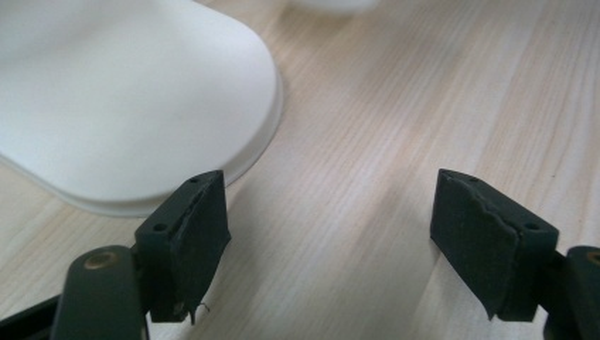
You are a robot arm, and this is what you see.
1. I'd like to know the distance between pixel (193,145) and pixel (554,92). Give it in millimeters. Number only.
166
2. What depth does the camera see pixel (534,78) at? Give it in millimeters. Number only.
148
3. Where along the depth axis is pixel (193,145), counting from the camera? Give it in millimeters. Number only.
117
